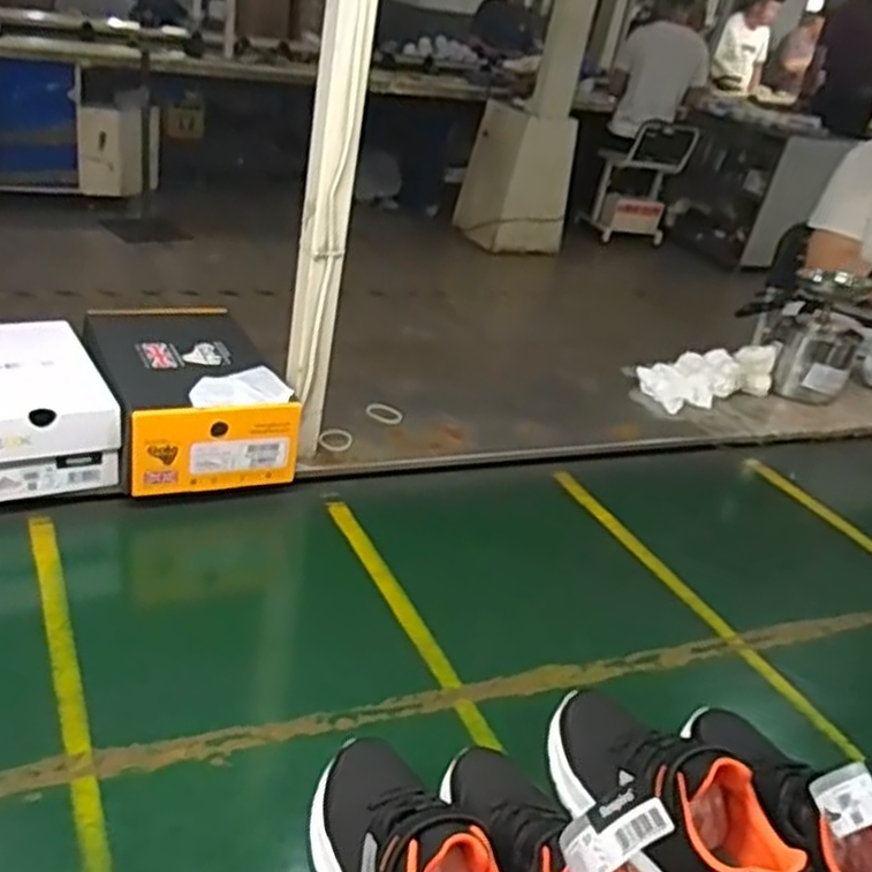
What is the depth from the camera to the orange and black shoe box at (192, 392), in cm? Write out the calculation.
Opposite edges: (87, 315), (292, 480)
Real size across the view: about 33.9 cm
Size in the image = sqrt((292 - 87)^2 + (480 - 315)^2) = 263 px
Focal length: about 860 px
Depth = focal length * real size / size in the image = 860 * 33.9 / 263 = 110.9 cm
